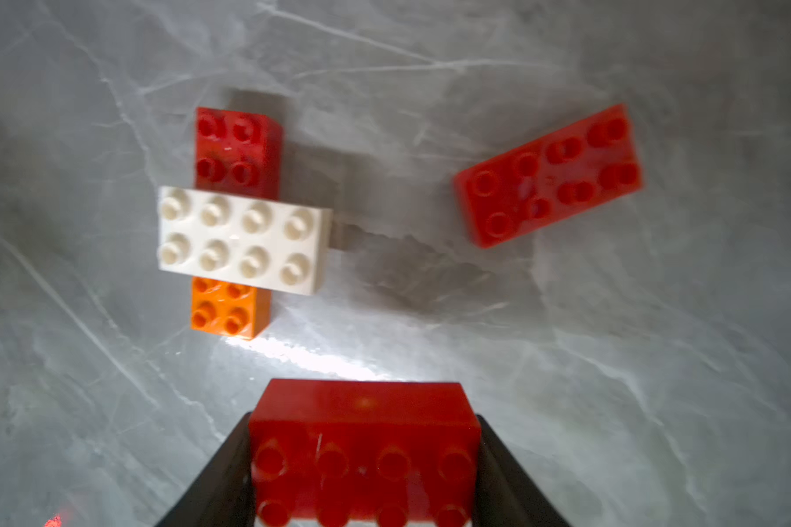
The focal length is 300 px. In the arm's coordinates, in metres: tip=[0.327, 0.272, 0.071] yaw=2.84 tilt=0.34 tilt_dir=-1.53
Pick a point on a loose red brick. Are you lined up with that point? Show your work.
Loose red brick: at (550, 176)
Where the gripper would land: (368, 431)
Offset right in the image ≈ 0.066 m
Offset up in the image ≈ 0.079 m
Image right, in the arm's axes = (cos(yaw), sin(yaw)) = (cos(2.84), sin(2.84)) = (-0.955, 0.297)
Image up, in the arm's axes = (-sin(yaw), cos(yaw)) = (-0.297, -0.955)
Move = offset right · image right + offset up · image up = 0.066 · (-0.955, 0.297) + 0.079 · (-0.297, -0.955) = (-0.086, -0.056) m
Target = tip + move = (0.327, 0.272) + (-0.086, -0.056) = (0.241, 0.216) m
Distance to move = √((-0.086)² + (-0.056)²) = 0.103 m
Lined up (within 0.02 m)? 0.103 ≥ 0.02, so no
